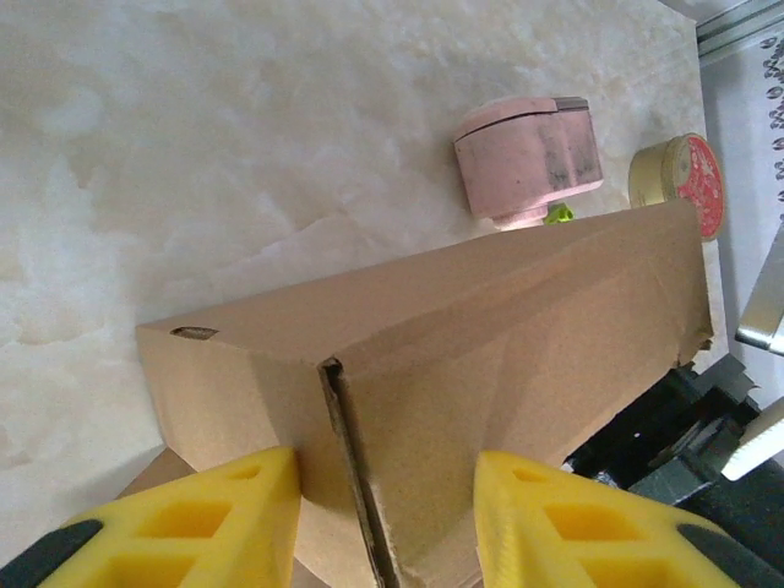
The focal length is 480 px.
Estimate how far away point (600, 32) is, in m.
0.424
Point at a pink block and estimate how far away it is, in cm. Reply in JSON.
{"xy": [527, 150], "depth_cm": 26.9}
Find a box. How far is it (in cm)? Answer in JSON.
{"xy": [510, 342], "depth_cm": 10.1}
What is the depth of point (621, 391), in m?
0.129
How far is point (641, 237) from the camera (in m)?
0.142
